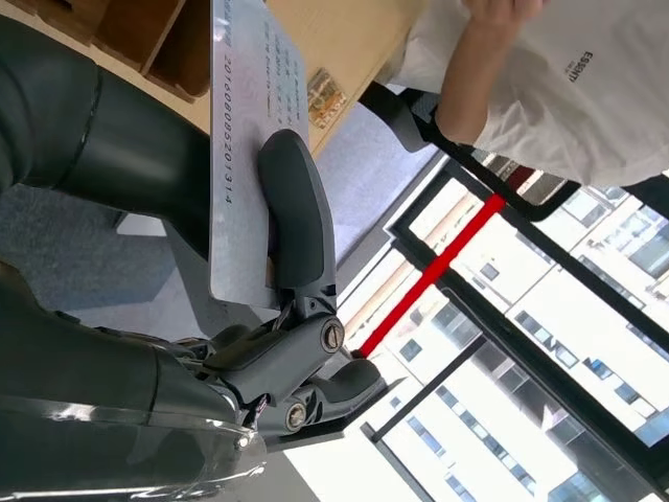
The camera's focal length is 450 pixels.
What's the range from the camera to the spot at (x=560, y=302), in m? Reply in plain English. In camera coordinates, the spot at (x=560, y=302) has a depth of 3.26 m.
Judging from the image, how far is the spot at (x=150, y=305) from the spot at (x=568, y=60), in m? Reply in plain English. Going straight from the spot at (x=150, y=305) to the spot at (x=568, y=60) covers 1.77 m.
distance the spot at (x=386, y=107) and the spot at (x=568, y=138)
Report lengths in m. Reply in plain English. The spot at (x=568, y=138) lies at a distance from the spot at (x=386, y=107) of about 0.33 m.
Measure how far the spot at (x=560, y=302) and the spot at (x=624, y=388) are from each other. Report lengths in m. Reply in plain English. From the spot at (x=560, y=302) to the spot at (x=624, y=388) it is 0.64 m.
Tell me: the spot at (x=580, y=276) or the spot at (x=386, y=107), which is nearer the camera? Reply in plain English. Between the spot at (x=580, y=276) and the spot at (x=386, y=107), the lens is nearest to the spot at (x=386, y=107).
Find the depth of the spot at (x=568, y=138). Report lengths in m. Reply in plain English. The z-distance from the camera to the spot at (x=568, y=138) is 0.79 m.
